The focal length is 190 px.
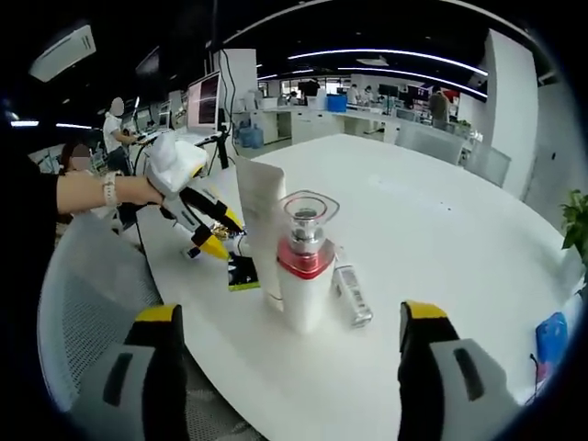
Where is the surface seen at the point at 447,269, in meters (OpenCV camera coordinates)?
(0.272, 0.087, 0.251)

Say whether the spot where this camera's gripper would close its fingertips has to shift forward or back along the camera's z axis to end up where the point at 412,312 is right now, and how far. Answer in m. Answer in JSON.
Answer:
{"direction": "back", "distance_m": 0.049}

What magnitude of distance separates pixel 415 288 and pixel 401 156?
0.712 meters

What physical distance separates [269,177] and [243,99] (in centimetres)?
436.3

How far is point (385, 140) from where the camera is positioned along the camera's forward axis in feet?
6.564

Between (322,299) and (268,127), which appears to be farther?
(268,127)

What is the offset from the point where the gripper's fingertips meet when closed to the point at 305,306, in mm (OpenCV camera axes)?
(0, 23, 36)

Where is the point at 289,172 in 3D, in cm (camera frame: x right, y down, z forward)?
(-0.9, -15.2, 60.0)

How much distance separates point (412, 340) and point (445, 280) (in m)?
0.268

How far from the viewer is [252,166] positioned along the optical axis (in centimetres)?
14.1

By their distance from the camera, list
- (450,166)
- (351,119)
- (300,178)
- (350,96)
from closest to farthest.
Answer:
1. (300,178)
2. (450,166)
3. (351,119)
4. (350,96)

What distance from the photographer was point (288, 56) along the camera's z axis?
3894mm

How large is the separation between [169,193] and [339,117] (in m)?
2.771

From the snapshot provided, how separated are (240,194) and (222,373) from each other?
20.1 cm

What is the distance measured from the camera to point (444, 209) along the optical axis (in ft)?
1.309

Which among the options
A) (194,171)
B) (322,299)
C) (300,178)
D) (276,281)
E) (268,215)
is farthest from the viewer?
(300,178)

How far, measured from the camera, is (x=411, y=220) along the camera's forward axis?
0.371 metres

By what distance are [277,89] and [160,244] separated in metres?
5.836

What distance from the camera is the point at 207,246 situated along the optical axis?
0.262m

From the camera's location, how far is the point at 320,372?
16.2 centimetres

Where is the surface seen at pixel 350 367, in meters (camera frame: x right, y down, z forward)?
(0.064, 0.164, 0.162)

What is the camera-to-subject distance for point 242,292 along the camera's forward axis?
257mm

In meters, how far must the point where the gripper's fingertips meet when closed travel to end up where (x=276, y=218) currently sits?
0.064

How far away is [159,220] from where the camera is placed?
16.58 inches

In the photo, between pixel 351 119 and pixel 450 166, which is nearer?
pixel 450 166

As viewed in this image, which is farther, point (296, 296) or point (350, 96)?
point (350, 96)

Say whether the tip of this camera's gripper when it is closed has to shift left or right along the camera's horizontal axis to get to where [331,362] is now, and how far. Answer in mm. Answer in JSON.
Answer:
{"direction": "right", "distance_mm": 32}
